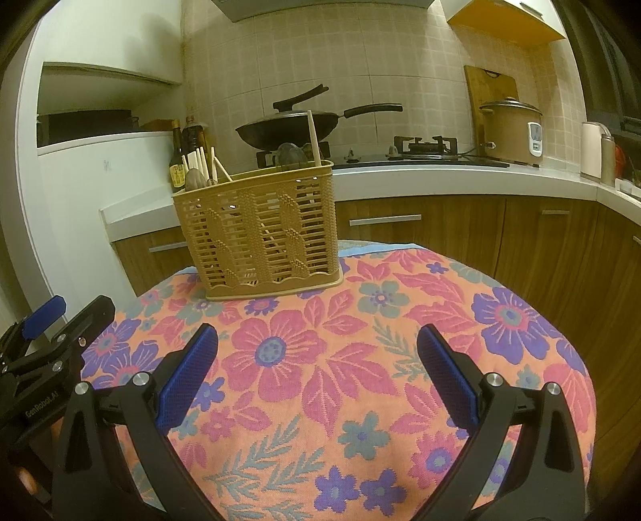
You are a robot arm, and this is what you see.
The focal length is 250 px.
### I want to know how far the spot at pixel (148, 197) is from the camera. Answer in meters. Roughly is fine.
Estimated at 0.65 meters.

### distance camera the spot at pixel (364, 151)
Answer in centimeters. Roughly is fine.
Around 93 centimeters.

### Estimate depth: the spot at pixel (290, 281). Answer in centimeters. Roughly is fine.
Somewhere near 29 centimeters.

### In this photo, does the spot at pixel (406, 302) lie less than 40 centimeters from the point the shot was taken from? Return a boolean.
True

